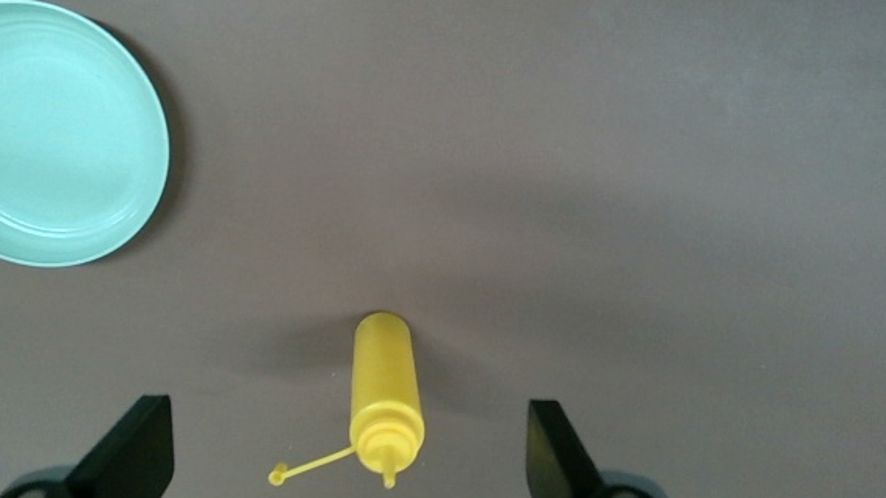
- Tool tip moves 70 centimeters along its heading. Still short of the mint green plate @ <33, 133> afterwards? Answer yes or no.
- No
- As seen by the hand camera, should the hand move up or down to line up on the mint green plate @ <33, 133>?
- Up
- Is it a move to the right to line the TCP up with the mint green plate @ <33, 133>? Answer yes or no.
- No
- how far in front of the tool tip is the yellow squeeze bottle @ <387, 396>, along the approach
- 21.5 centimeters
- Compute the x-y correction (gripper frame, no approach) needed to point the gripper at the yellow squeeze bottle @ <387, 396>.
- 0.8 centimeters to the right, 9.7 centimeters down
